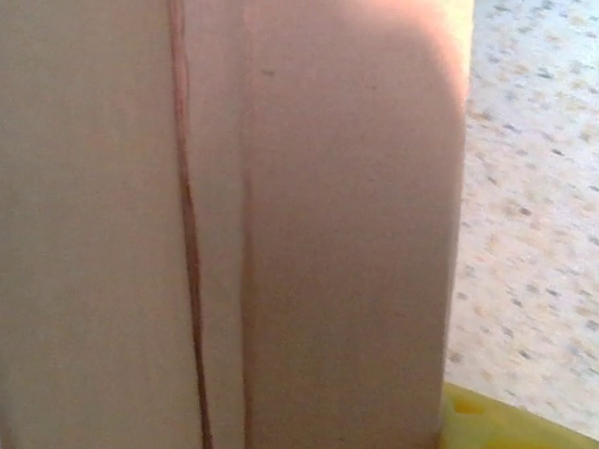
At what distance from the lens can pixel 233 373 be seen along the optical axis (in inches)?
2.56

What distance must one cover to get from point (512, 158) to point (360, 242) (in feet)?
0.43

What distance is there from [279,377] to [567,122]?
5.73 inches

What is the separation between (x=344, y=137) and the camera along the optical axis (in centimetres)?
6.1

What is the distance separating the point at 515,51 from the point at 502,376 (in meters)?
0.11

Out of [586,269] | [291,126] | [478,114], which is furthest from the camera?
[478,114]

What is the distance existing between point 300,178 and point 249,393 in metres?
0.03

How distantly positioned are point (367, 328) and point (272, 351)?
0.01 m

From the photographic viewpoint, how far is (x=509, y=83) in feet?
0.59

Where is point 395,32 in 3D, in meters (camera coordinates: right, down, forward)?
(0.011, -0.022, 0.059)

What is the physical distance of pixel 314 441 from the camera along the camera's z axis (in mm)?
67

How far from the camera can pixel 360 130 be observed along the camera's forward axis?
0.199 ft

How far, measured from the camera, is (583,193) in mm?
160

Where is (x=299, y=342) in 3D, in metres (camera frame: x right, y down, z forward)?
(0.000, 0.015, 0.065)

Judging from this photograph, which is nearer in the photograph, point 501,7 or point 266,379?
point 266,379

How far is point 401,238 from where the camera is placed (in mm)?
63

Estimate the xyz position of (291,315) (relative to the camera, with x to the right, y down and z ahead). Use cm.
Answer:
(-0.1, 1.1, 6.4)

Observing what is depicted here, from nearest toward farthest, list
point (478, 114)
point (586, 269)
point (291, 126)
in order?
point (291, 126) → point (586, 269) → point (478, 114)

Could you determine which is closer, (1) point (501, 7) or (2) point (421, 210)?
(2) point (421, 210)

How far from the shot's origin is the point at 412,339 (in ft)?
0.22

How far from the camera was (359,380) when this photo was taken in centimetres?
6.6

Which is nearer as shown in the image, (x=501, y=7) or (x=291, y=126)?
(x=291, y=126)
